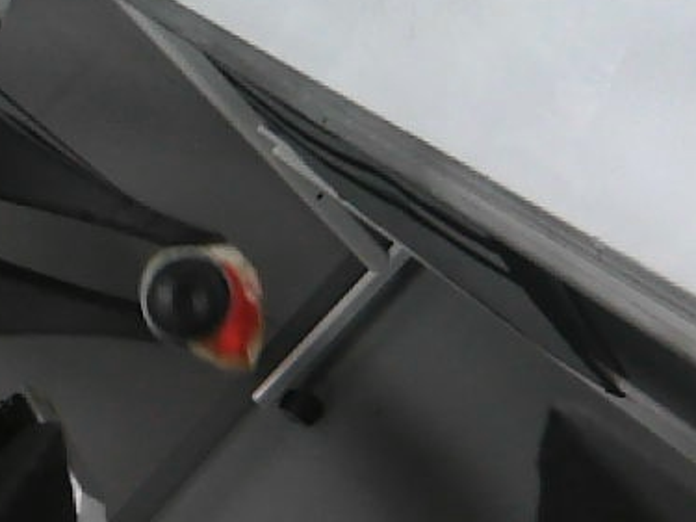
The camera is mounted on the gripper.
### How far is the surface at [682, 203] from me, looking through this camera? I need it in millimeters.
approximately 272 mm

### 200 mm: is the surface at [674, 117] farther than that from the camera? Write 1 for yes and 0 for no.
1

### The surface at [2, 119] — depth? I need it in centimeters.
approximately 21.1 cm

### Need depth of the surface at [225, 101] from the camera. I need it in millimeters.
approximately 1095 mm

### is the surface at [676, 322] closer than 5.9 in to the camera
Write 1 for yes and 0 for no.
0

